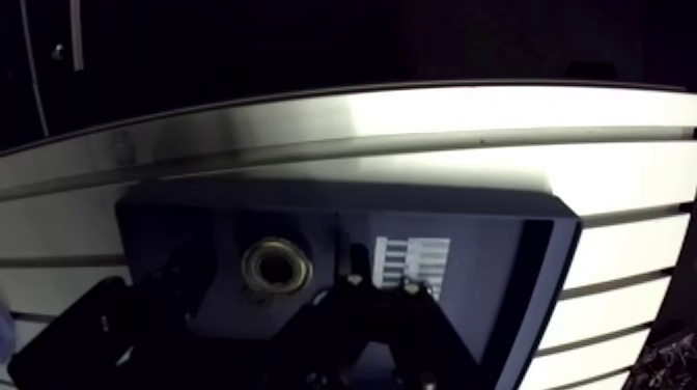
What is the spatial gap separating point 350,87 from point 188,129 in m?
0.076

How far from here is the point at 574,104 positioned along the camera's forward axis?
0.164m

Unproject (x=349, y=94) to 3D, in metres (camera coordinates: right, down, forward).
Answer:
(0.002, -0.047, 0.166)

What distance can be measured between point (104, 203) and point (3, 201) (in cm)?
9.1

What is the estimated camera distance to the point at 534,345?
0.189 metres

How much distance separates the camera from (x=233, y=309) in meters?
0.206

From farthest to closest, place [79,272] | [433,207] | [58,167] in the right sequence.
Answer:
[79,272] > [58,167] > [433,207]

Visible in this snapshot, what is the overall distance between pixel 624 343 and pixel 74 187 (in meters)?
0.387

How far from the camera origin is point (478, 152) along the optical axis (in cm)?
17.5

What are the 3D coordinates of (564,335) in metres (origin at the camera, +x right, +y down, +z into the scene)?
(0.147, 0.087, 0.226)

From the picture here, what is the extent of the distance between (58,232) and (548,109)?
0.276 meters

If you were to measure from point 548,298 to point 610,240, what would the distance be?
64mm

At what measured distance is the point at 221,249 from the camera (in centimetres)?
19.0

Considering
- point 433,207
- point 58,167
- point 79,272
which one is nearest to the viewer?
point 433,207

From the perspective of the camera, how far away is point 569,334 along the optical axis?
22.6 centimetres

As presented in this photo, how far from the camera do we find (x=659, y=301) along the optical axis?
21.8 centimetres

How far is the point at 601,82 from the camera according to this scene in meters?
0.165

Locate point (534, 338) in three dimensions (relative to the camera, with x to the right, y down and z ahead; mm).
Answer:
(102, 71, 187)

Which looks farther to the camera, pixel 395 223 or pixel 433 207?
pixel 395 223

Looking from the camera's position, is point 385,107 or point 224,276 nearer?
point 385,107

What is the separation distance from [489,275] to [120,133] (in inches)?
7.87

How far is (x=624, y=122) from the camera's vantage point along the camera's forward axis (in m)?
0.167
